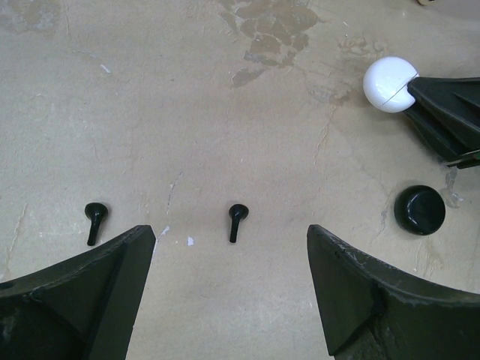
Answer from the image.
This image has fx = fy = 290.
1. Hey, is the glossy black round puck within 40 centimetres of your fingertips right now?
Yes
